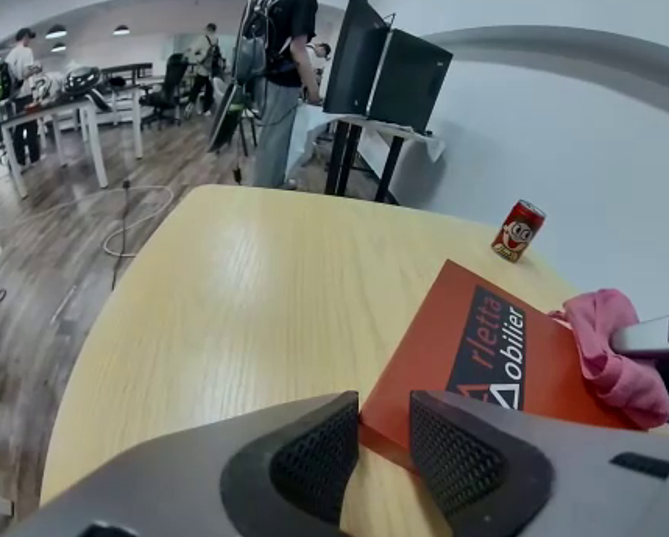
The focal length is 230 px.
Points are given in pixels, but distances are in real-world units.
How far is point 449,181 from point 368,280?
1.46 metres

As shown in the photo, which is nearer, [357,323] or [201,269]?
[357,323]

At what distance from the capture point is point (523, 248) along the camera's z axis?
0.28 metres

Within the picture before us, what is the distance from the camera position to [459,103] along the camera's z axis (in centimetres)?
123.7

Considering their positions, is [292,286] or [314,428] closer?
[314,428]

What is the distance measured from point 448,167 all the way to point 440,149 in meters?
0.16

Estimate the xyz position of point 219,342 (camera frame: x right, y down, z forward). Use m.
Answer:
(-0.081, 0.050, 0.155)

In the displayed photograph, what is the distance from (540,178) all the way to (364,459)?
1193 mm

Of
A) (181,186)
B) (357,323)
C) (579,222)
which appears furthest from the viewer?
(181,186)

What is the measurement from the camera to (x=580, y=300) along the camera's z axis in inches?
6.08

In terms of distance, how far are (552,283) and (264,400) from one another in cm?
42.0

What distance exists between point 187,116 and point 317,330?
5048mm

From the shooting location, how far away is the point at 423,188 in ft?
5.43

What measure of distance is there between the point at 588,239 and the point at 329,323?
100.1 centimetres

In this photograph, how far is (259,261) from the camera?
222mm

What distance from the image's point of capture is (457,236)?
329 millimetres

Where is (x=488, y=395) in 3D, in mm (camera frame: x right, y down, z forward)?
(86, 74, 105)

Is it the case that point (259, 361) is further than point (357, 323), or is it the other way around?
point (357, 323)

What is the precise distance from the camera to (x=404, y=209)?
0.37 meters

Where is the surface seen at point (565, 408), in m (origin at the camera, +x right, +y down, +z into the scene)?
(0.151, 0.097, 0.095)

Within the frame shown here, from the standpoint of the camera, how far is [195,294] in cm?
18.3

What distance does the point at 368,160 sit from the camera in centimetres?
285.5

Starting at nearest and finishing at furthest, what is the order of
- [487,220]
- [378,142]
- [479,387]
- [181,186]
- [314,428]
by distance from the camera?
[314,428] → [479,387] → [487,220] → [181,186] → [378,142]
